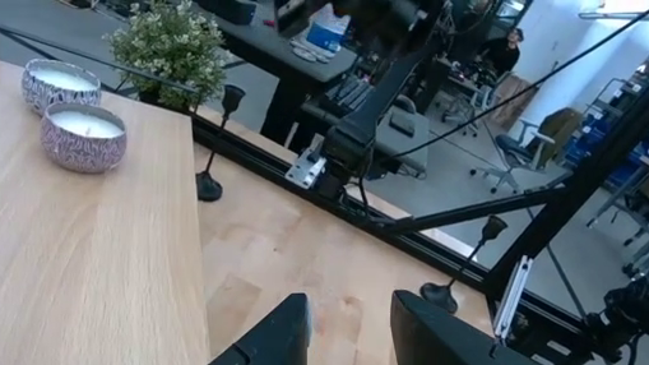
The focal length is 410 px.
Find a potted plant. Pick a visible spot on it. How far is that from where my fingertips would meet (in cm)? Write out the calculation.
Where the fingertips would meet: at (346, 306), depth ≈ 11.0 cm
Potted plant: at (167, 45), depth ≈ 59.7 cm
Forward = object depth - fingertip depth = 59.7 - 11.0 = 48.7 cm
Right of the fingertips ≈ -21.4 cm
Down from the fingertips ≈ -29.4 cm
Straight-line distance = sqrt(forward^2 + right^2 + down^2) = sqrt(48.7^2 + (-21.4)^2 + (-29.4)^2) = 60.8 cm
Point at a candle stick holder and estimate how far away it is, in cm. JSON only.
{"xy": [209, 189], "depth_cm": 65.4}
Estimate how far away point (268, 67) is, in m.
1.021
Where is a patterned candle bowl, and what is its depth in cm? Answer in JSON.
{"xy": [82, 128], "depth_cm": 32.5}
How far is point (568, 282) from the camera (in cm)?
332.6
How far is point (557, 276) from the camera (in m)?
3.418
